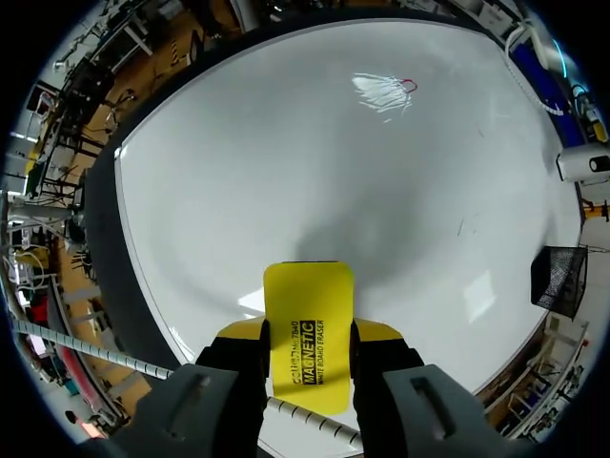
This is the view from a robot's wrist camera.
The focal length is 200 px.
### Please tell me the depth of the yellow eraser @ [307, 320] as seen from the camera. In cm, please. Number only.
9.4

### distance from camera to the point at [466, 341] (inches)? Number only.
6.0

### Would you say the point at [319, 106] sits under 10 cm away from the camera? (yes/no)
no

